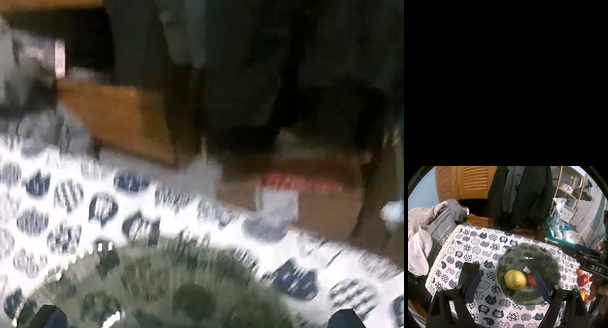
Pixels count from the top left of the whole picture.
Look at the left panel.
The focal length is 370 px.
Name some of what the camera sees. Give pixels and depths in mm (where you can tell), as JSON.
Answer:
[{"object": "cardboard box", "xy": [308, 187], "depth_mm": 650}, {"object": "dark glass bowl", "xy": [212, 307]}]

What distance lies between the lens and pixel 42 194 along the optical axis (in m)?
0.401

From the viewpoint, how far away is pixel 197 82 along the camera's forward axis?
584mm

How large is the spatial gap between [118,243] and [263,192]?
1.204 ft

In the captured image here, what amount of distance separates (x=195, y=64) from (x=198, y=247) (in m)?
0.291

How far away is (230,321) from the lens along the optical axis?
11.08 inches

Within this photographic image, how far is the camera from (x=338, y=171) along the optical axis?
67.6 centimetres

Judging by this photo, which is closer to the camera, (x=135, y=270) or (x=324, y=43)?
(x=135, y=270)

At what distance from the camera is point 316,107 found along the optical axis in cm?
58.2

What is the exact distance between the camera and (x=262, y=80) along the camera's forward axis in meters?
0.479

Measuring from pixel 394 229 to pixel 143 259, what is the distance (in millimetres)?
304

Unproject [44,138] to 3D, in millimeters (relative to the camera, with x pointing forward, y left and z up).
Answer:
(817, 369, 67)

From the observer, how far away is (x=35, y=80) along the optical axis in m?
0.763

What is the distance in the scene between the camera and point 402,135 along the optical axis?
18.37 inches

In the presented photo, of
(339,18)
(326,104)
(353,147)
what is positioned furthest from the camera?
(353,147)

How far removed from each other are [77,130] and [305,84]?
23.08 inches

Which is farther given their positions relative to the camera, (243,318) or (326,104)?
(326,104)

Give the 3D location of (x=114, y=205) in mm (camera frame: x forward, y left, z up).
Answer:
(362, 87, -40)
